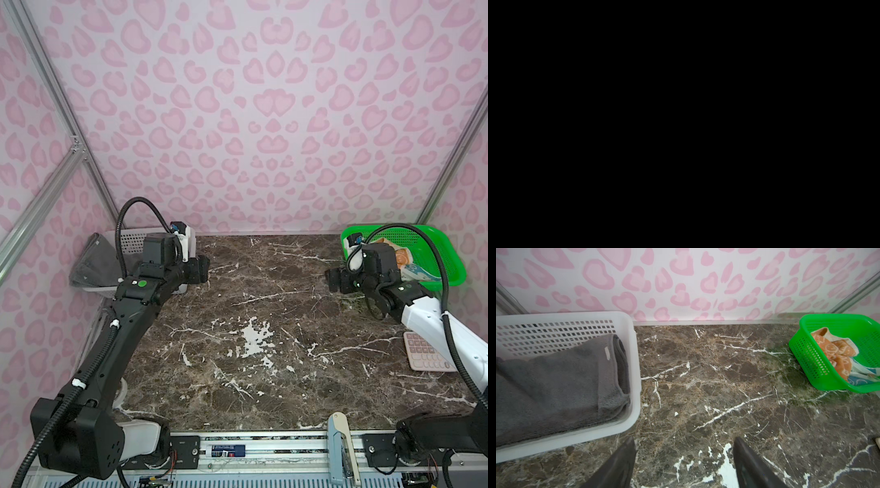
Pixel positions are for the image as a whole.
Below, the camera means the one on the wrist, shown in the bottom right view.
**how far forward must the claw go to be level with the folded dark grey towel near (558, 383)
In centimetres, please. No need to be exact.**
Approximately 20 centimetres

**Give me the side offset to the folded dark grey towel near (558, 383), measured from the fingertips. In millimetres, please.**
Left: 285 millimetres

